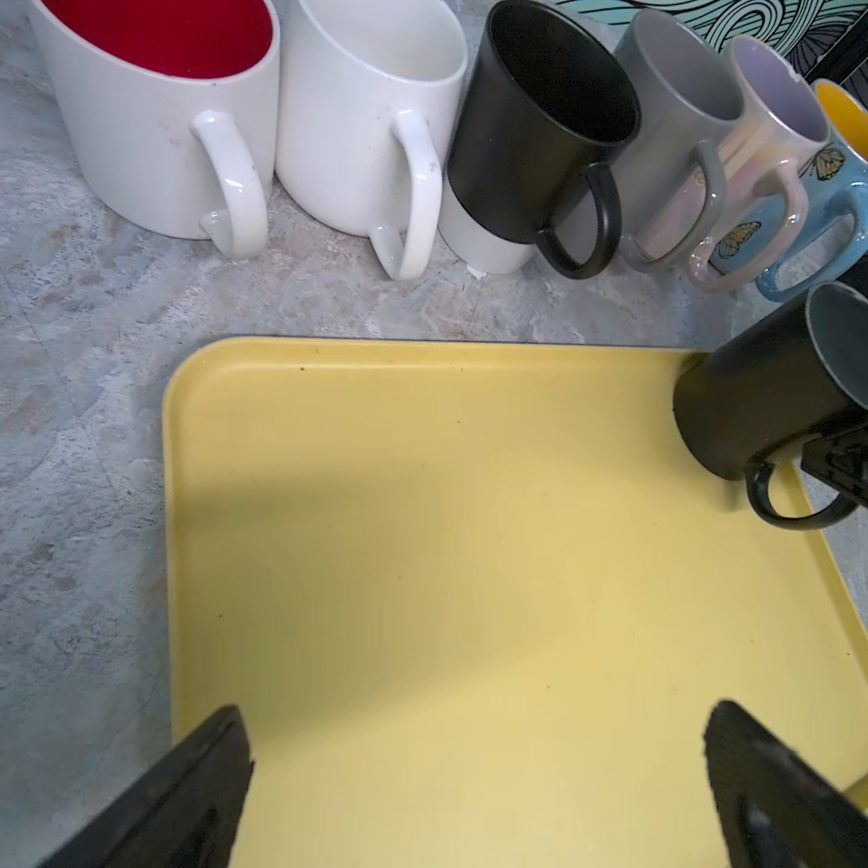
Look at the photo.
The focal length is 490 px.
Q1. Drawing a vertical line through the black mug at (x=805, y=375), how many of the white mug at (x=163, y=95) and the black mug at (x=805, y=375) lie strictly to its left in the picture: none or one?
A1. One.

Q2. If the white mug at (x=163, y=95) were spun around to face directly away from the black mug at (x=805, y=375), which side of the picture would it be facing, right or left?
A2. Left.

